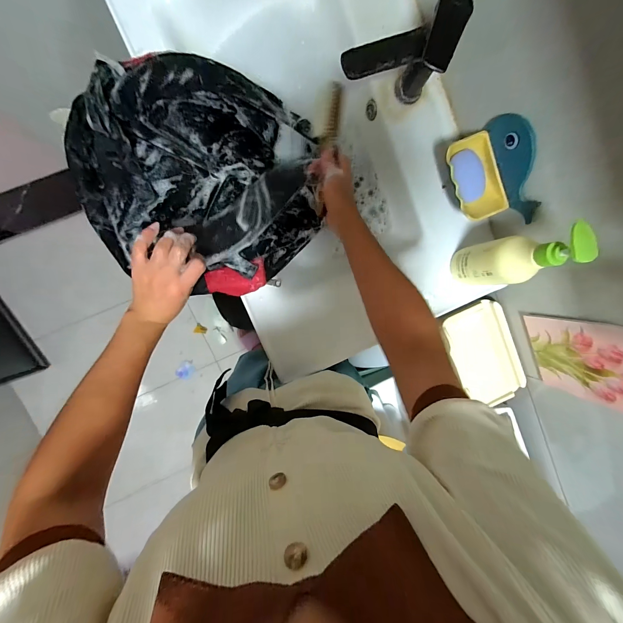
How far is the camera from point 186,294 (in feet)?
1.186

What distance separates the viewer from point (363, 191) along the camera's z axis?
0.571 metres

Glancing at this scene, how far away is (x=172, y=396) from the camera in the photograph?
4.098ft

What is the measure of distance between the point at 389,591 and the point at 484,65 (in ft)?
2.065

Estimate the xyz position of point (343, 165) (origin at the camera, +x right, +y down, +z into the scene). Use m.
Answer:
(0.051, -0.230, 0.436)

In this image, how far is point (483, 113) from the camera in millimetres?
446

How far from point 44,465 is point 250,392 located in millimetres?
236

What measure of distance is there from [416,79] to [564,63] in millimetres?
194

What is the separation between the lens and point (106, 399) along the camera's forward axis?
1.012 ft

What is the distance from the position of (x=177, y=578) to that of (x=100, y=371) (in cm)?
24.5

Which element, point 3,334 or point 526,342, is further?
point 3,334

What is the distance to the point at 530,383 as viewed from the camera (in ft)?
1.986

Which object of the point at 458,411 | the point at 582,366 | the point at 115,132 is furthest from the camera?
the point at 582,366

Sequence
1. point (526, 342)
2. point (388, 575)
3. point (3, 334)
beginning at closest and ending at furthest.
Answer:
point (388, 575) < point (526, 342) < point (3, 334)

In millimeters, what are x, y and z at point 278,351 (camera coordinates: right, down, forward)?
(-59, 71, 493)

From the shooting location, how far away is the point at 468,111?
1.530 feet

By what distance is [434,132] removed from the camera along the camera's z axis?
498 millimetres

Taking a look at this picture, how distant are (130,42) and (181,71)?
14.2cm

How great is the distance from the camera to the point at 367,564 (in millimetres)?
161

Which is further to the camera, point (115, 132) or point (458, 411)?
point (115, 132)

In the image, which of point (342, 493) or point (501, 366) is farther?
point (501, 366)

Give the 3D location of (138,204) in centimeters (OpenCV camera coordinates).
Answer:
(-26.8, -16.6, 43.1)

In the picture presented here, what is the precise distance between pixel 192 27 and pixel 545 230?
664 mm
